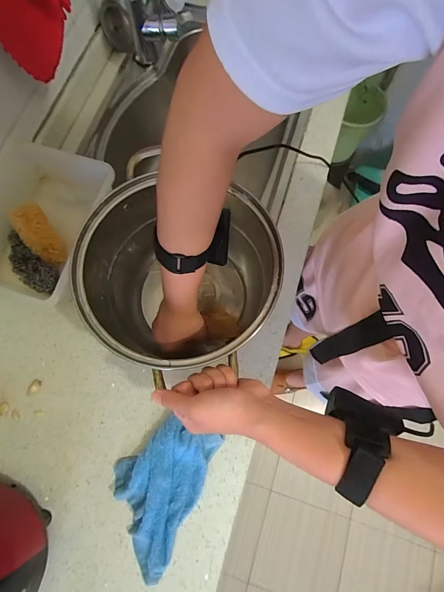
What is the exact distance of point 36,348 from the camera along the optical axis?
1.665ft

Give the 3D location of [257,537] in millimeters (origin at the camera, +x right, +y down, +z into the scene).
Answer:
(136, 919, 1150)

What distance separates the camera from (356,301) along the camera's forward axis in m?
0.370

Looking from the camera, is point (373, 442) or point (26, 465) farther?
point (26, 465)

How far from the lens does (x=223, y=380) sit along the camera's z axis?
0.319 meters

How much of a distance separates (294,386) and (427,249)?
3.373 feet

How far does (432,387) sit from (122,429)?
41.8 cm

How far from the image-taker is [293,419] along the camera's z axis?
283mm

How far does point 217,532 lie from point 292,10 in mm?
554

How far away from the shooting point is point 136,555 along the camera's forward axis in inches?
16.69

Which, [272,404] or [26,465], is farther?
[26,465]

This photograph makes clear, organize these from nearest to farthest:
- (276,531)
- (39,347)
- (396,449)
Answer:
(396,449), (39,347), (276,531)

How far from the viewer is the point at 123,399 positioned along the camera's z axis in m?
0.484

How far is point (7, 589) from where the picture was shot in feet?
1.113

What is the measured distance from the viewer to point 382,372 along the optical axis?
378mm

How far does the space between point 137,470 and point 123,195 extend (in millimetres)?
386

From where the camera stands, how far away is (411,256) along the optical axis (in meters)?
0.228

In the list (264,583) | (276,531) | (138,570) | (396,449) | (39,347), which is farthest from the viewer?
(276,531)

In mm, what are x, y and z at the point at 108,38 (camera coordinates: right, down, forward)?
(-240, -545, 641)

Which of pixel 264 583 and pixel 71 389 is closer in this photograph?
pixel 71 389

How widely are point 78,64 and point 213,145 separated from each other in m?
0.618

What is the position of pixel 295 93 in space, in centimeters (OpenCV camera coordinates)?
(4.4, -12.0, 17.9)

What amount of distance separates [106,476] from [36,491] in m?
0.103
